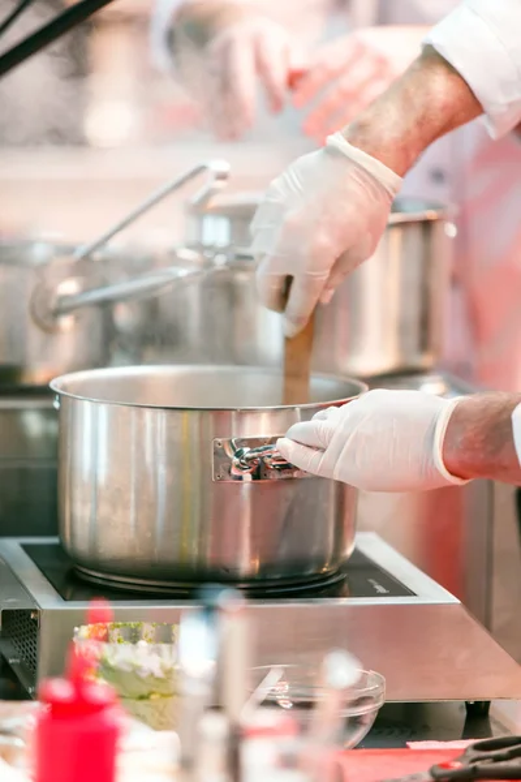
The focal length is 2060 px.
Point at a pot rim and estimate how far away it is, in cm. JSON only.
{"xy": [196, 366], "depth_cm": 200.1}
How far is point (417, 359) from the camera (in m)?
2.26
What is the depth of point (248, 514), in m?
1.80
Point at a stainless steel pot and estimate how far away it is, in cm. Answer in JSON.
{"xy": [194, 478], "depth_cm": 179.3}
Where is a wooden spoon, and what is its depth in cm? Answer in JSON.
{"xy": [297, 362], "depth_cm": 194.6}
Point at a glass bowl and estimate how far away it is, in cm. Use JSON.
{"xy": [310, 694], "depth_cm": 167.4}
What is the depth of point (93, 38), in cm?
253.2
